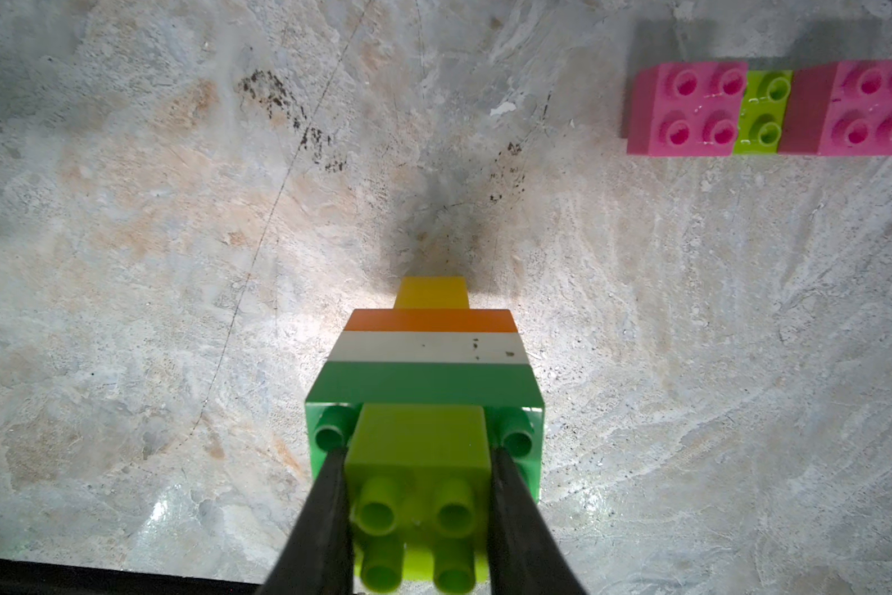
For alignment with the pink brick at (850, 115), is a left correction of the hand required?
nope
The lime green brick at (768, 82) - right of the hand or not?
yep
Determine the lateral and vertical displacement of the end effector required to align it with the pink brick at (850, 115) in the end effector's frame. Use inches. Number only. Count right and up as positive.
[6.3, 2.6]
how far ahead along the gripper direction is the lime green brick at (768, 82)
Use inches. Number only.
4.2
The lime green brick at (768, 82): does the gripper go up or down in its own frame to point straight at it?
up
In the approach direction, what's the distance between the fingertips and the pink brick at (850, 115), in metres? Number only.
0.088
